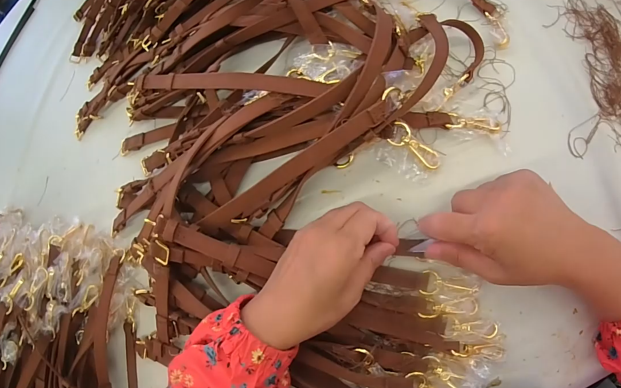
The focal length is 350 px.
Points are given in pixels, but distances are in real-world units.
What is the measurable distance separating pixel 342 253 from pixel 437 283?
103mm

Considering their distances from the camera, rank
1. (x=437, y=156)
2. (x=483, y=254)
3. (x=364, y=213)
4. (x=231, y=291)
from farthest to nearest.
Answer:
1. (x=231, y=291)
2. (x=437, y=156)
3. (x=364, y=213)
4. (x=483, y=254)

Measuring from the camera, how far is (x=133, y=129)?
1.344ft

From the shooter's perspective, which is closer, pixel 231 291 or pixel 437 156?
pixel 437 156

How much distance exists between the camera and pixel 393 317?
285 millimetres

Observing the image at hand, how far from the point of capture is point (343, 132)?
0.284 m

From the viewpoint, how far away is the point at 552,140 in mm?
282

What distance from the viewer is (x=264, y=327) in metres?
0.256

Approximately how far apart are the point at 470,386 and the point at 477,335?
0.048 m

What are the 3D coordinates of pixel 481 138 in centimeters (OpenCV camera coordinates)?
(15.7, -5.6, 29.7)

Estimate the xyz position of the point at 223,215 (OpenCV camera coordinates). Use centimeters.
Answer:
(-8.1, 1.8, 32.0)

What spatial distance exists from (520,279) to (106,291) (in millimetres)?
414

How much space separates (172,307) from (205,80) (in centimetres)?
23.3

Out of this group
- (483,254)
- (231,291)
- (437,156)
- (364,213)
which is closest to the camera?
(483,254)

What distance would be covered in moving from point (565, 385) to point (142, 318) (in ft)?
1.551

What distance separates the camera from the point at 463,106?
11.96 inches

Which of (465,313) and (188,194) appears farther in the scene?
(188,194)

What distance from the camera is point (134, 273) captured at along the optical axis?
1.217 ft

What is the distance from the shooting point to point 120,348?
36.3 cm

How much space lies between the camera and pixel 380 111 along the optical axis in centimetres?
28.0

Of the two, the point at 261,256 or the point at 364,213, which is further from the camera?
the point at 261,256

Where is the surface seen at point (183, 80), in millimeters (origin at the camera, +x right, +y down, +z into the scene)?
(-139, -124, 350)

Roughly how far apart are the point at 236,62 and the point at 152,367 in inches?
14.61
